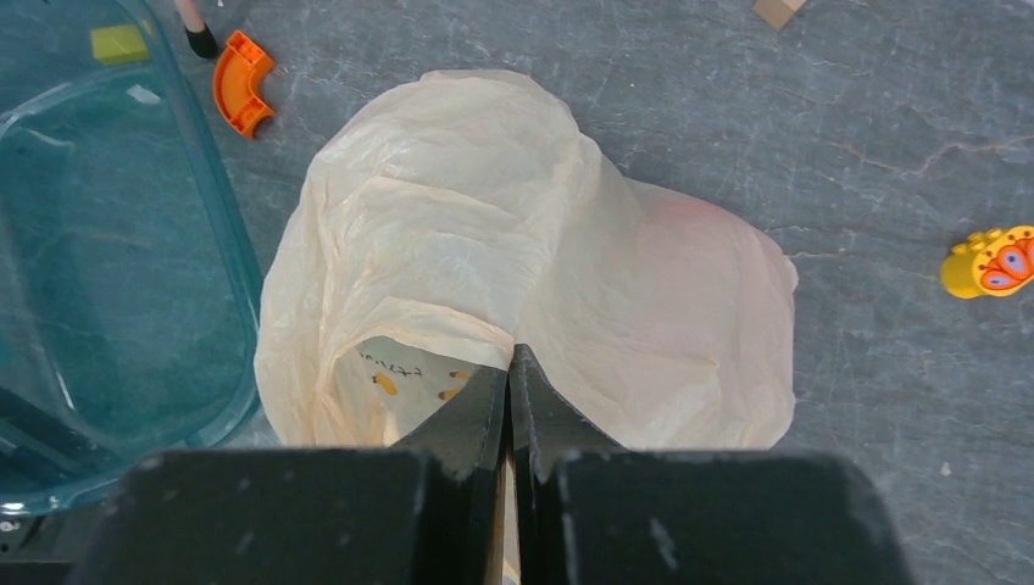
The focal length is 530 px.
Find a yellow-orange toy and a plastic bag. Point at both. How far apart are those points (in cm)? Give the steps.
Yellow-orange toy: pixel (989, 265), depth ≈ 39.3 cm
Plastic bag: pixel (476, 243), depth ≈ 18.3 cm
Offset across the image ≈ 37.1 cm
Depth offset = 39.3 − 18.3 = 21.0 cm
Straight-line distance = √(offset across the image² + depth offset²) = √(37.1² + 21.0²) = 42.6 cm
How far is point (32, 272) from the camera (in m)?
0.447
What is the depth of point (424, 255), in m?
0.178
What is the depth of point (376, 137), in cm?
22.9
